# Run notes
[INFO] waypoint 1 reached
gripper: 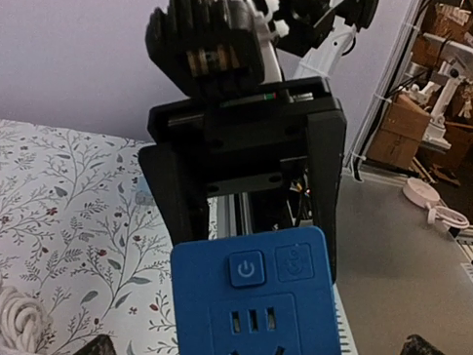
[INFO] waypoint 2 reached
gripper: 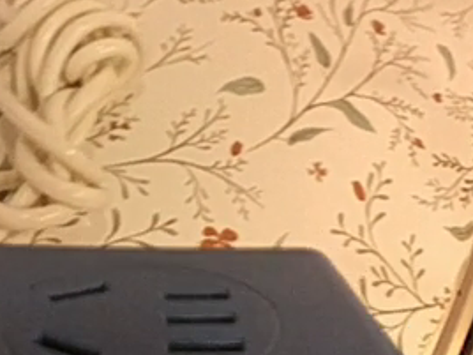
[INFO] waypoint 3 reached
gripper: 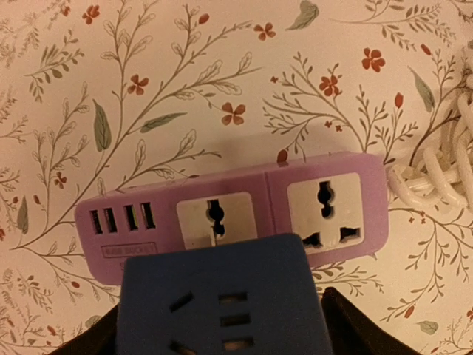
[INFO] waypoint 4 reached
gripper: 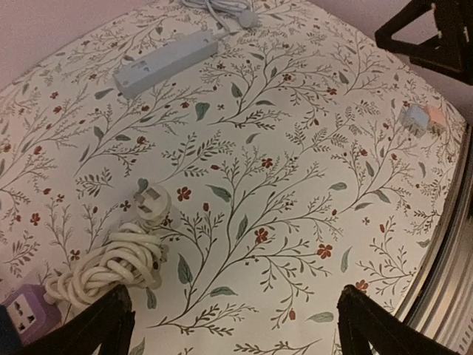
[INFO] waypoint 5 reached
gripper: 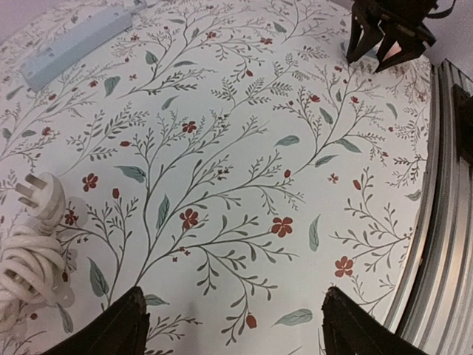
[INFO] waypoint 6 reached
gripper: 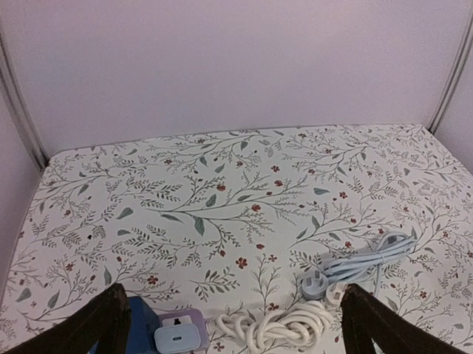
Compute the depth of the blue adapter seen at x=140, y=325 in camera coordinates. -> 19 cm.
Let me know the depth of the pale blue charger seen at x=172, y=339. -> 20 cm.
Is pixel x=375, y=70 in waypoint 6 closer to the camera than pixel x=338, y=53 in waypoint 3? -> No.
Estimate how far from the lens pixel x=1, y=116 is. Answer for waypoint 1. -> 69 cm.
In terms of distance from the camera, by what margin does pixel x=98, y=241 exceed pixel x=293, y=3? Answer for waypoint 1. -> 20 cm.
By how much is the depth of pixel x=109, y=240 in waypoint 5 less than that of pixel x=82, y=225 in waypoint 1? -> 26 cm.
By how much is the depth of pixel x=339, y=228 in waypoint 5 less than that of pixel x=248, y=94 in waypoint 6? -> 33 cm.
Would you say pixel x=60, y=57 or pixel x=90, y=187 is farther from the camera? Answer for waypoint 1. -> Pixel x=60, y=57.
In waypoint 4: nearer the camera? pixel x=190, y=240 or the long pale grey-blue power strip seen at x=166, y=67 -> Pixel x=190, y=240.
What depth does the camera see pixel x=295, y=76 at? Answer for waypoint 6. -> 52 cm.
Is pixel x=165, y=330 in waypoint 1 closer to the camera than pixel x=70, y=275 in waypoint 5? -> No.
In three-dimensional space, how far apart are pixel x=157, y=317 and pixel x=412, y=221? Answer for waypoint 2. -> 27 cm.
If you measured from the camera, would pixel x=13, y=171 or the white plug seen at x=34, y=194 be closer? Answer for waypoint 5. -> The white plug seen at x=34, y=194.
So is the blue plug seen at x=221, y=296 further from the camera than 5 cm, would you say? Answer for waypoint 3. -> Yes.
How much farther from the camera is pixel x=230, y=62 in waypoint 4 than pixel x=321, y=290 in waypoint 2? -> 30 cm.
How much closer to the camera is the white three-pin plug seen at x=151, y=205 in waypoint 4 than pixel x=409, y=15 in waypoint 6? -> 21 cm.
